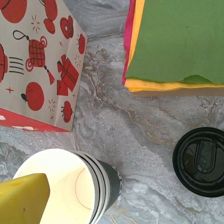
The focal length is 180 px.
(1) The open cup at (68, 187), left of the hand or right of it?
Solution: left
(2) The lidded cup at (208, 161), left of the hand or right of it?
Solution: right
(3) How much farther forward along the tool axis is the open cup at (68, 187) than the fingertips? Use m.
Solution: 0.110 m
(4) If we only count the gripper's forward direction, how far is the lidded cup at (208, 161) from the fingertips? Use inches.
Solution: 5.2 in
